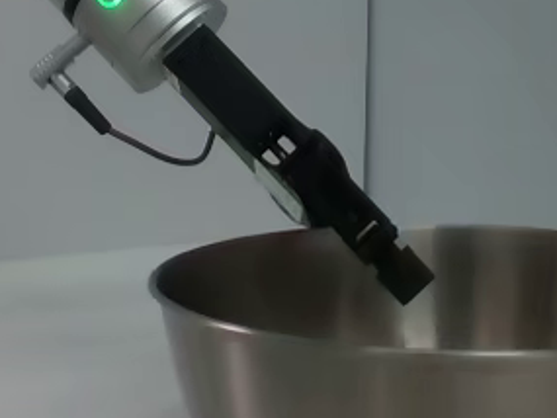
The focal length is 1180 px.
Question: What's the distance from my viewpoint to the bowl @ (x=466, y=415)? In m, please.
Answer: 0.345 m

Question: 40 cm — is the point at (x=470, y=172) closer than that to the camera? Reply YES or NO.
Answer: NO

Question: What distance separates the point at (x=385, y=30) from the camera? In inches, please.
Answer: 39.0 in

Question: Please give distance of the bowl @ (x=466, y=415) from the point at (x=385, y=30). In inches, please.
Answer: 26.8 in

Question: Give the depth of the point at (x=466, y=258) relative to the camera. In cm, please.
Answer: 52.1 cm

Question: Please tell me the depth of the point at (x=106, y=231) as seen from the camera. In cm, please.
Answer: 91.5 cm

